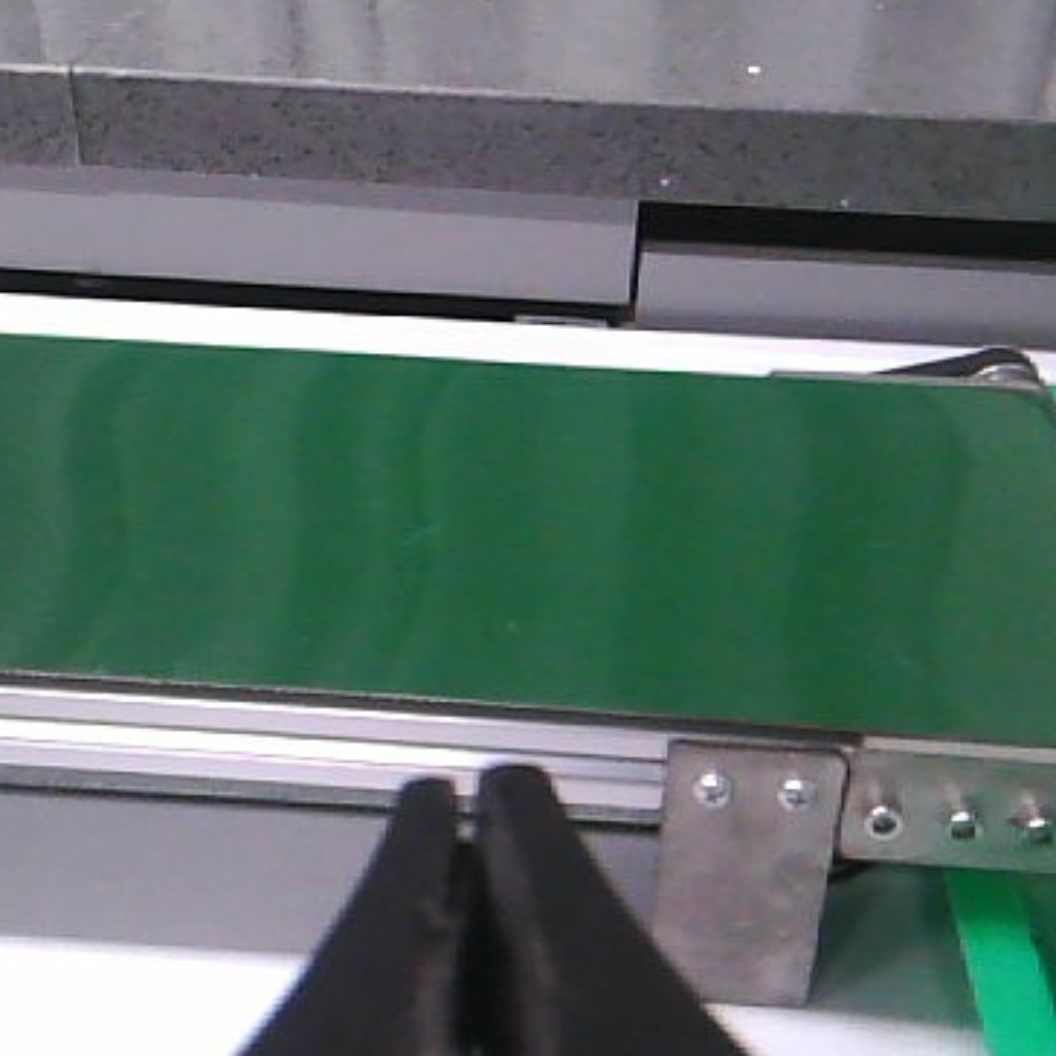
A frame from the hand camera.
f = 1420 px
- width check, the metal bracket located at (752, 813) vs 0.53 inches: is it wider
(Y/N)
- Y
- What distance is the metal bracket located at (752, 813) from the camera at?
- The depth is 274 millimetres.
